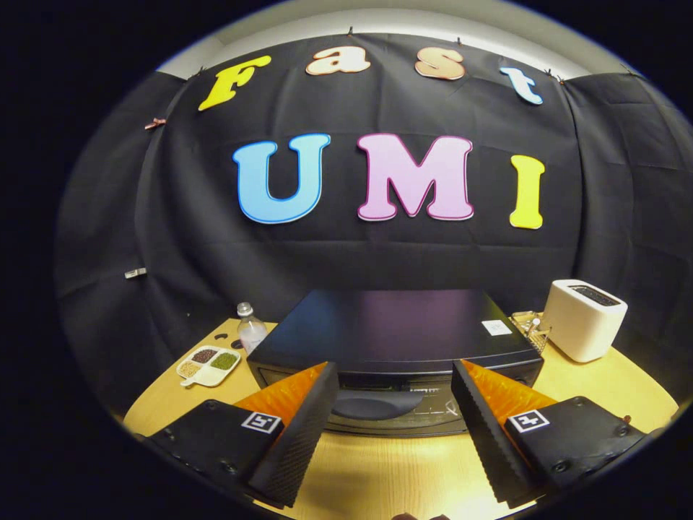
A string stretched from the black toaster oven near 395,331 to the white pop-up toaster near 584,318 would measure 42.8 cm.
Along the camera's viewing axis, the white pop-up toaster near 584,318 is 28.4 cm out.
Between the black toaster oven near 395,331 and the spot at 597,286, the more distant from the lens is the spot at 597,286.
